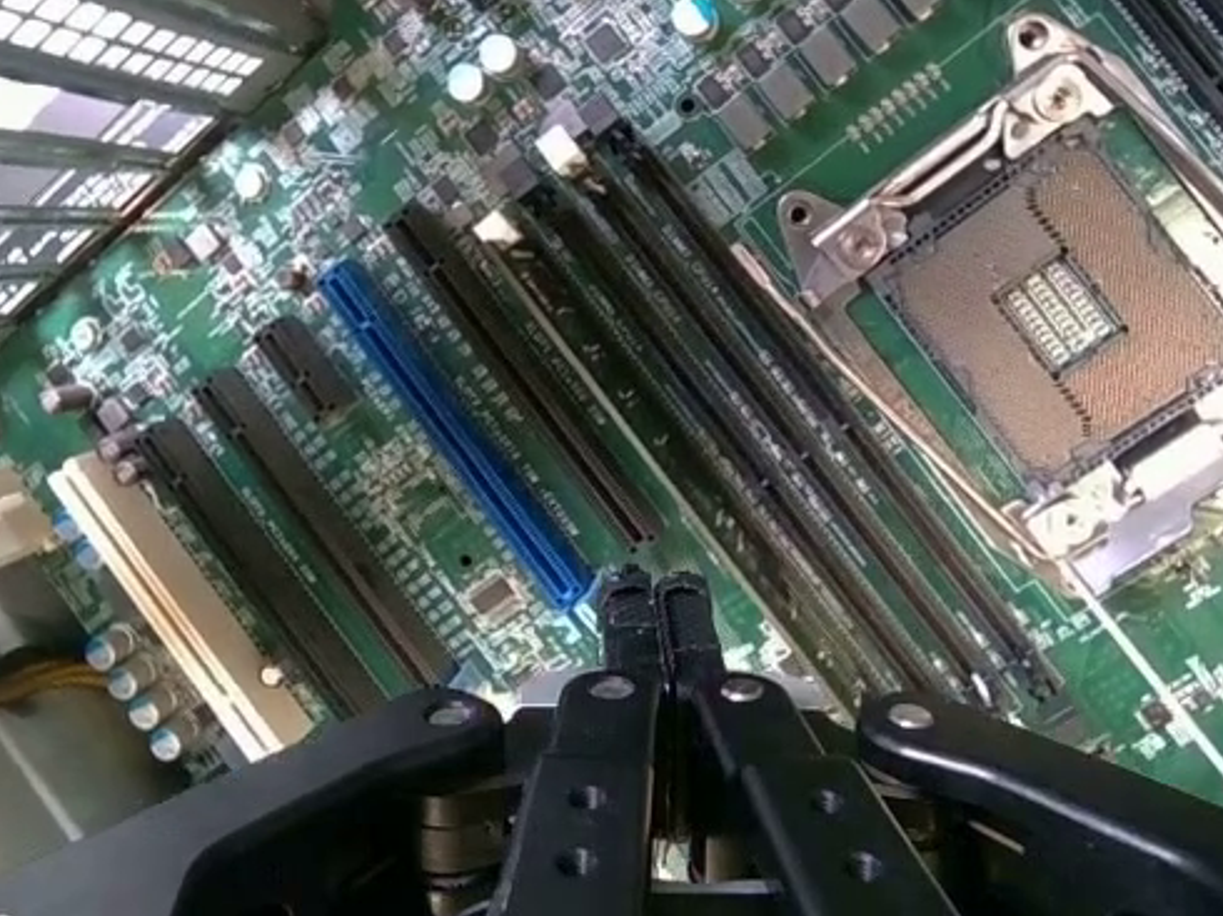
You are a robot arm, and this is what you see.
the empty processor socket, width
Approximately 49 mm.
